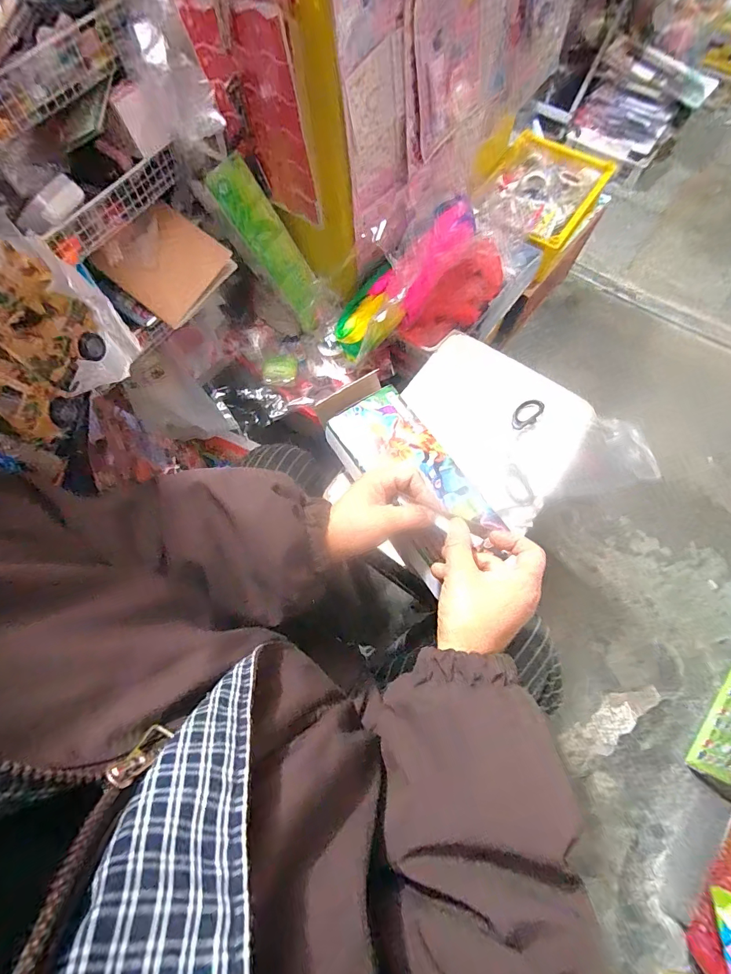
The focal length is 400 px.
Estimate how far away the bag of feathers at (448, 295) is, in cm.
71.1
